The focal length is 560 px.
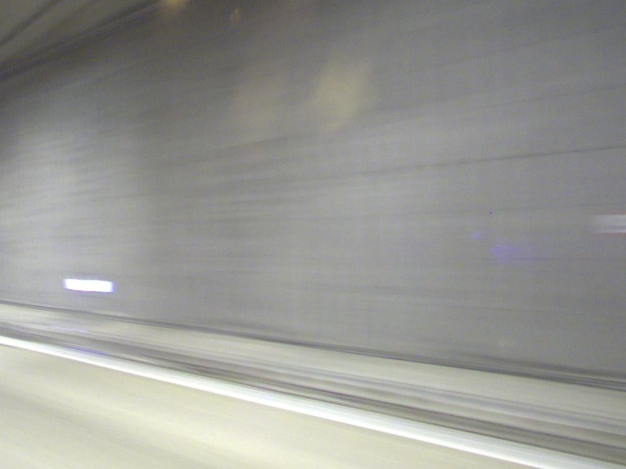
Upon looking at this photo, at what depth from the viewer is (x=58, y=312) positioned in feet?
32.7

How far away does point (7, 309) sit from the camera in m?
11.0

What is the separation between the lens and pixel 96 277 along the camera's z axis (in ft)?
30.9

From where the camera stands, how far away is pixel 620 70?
5214mm

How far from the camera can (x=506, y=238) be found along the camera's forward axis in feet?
18.9

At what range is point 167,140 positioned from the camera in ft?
27.0

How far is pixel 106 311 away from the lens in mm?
9260

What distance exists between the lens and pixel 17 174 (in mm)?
10778

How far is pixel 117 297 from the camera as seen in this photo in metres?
9.06
